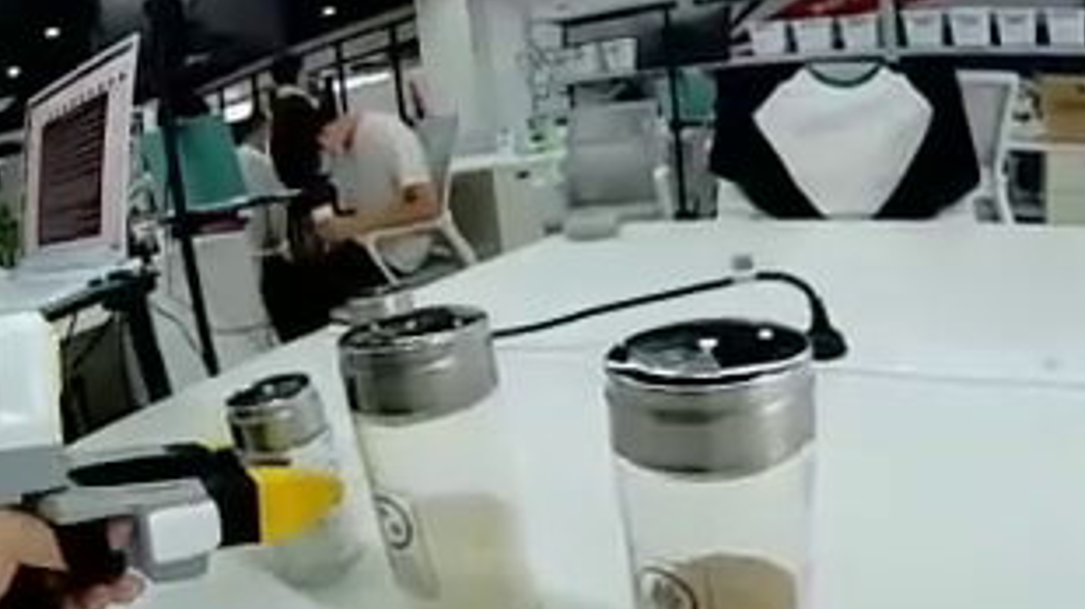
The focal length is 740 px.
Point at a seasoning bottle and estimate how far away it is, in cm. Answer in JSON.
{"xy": [712, 400], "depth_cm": 16.6}
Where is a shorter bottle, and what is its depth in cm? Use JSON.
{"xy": [274, 418], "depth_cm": 28.1}
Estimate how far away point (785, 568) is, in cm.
18.5
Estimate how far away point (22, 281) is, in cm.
66.1
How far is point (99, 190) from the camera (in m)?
0.626
